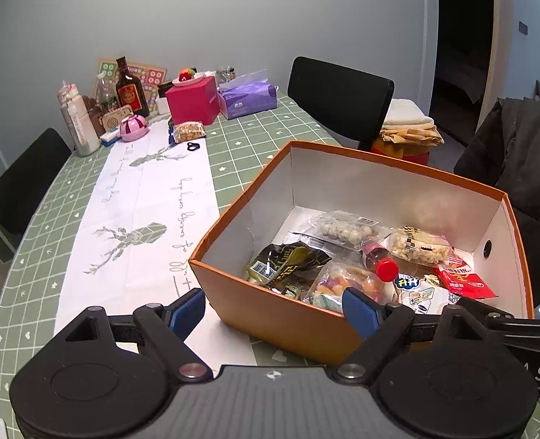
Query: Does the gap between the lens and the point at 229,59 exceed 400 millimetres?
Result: yes
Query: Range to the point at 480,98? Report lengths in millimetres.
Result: 2144 millimetres
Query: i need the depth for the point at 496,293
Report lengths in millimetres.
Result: 201 millimetres
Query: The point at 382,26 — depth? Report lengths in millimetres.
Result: 866 millimetres
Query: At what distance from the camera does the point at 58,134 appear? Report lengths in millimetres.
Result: 712 millimetres
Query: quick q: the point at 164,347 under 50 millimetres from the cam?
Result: no
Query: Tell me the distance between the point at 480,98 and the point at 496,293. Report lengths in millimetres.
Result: 3289 millimetres
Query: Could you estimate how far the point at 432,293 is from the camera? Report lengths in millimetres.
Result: 203 millimetres
